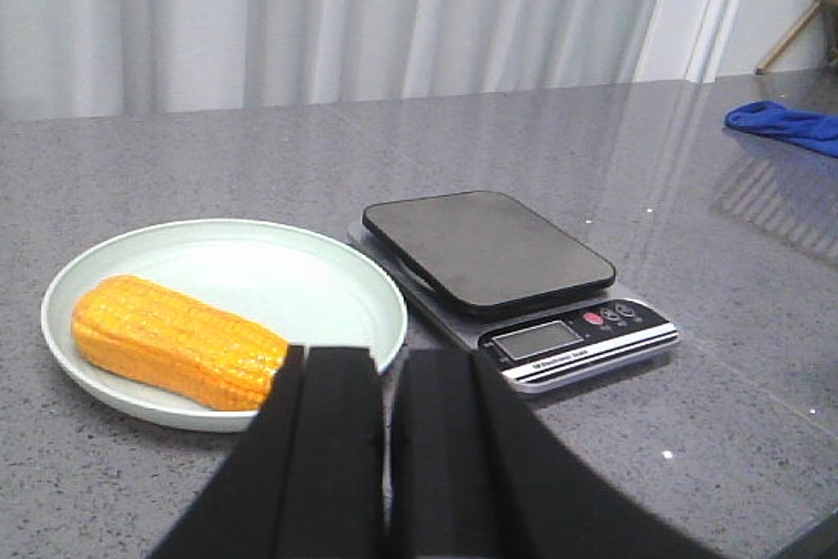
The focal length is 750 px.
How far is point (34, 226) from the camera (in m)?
0.53
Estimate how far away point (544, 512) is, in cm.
7.2
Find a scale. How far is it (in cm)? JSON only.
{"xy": [564, 334], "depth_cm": 45.1}
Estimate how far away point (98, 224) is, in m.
0.54
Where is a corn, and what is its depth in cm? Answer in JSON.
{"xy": [137, 329], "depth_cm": 37.4}
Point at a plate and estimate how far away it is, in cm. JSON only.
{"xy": [293, 280], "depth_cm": 49.6}
